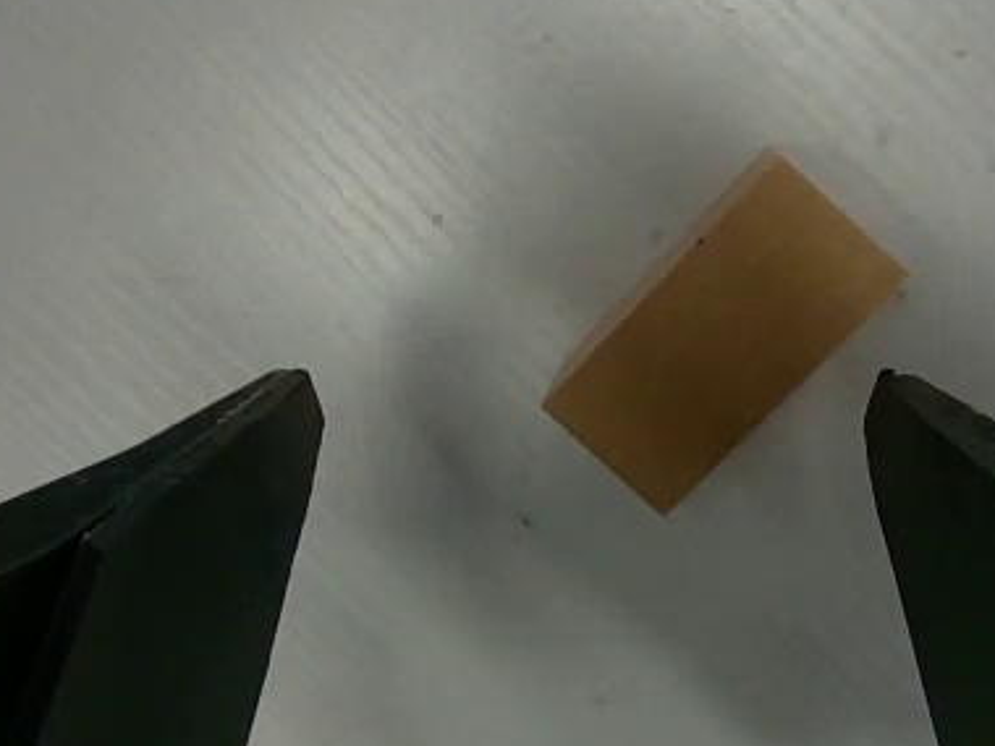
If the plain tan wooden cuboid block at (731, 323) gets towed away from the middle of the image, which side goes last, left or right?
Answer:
left
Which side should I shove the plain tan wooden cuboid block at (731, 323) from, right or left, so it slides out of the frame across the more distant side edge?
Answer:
right
